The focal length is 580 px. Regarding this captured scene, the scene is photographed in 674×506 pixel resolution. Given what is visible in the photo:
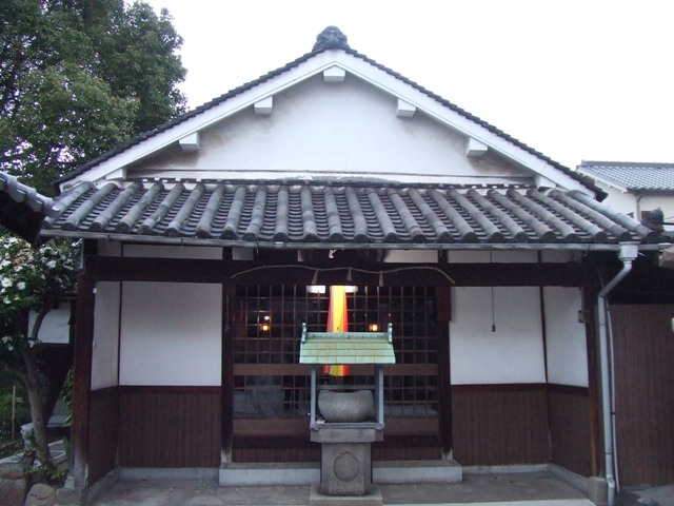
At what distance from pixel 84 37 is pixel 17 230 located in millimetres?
15257

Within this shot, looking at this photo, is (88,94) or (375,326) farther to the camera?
(88,94)

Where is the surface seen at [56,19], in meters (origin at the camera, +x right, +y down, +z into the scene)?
(-8.44, -7.02, 17.34)

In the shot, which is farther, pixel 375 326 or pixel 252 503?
pixel 375 326

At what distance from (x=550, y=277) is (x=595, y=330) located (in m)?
1.01

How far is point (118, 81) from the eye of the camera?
19.5m

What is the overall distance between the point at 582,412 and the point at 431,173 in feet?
15.2

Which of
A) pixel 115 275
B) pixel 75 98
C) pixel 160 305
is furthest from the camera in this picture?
pixel 75 98

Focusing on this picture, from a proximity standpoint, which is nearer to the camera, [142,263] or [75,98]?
[142,263]

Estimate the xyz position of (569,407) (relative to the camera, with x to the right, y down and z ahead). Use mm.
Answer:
(3699, 2458, 9188)

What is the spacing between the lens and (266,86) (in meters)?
9.75

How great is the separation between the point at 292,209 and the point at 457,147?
359 cm

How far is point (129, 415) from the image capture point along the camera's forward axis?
940 centimetres

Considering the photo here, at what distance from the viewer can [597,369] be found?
27.9ft

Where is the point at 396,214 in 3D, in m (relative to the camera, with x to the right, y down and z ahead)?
(0.88, -0.57, 8.56)

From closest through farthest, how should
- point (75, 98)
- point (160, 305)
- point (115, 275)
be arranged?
point (115, 275), point (160, 305), point (75, 98)

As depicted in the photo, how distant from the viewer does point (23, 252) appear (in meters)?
8.79

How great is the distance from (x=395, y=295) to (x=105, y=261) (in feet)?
15.2

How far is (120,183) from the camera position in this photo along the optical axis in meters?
9.56

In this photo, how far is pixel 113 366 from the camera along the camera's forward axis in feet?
30.5

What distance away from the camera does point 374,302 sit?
32.3 ft

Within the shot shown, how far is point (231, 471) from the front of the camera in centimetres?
903

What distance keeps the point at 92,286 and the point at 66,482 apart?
2.68m
